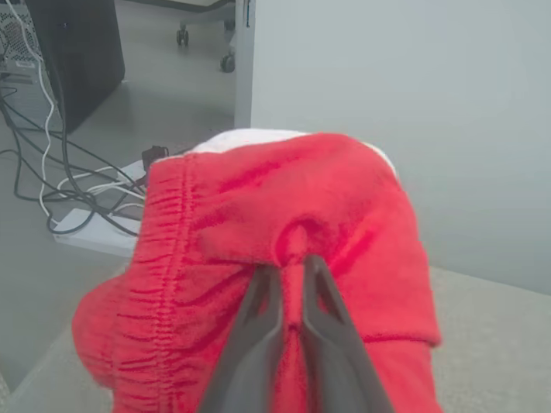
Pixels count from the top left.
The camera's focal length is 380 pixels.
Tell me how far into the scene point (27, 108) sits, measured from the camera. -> 1.196m
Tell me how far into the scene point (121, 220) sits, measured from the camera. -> 0.901m
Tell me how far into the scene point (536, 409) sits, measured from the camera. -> 0.235m
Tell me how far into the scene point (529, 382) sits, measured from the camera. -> 0.252m
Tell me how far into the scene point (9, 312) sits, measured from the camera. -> 0.720m
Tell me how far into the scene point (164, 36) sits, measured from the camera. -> 2.150m
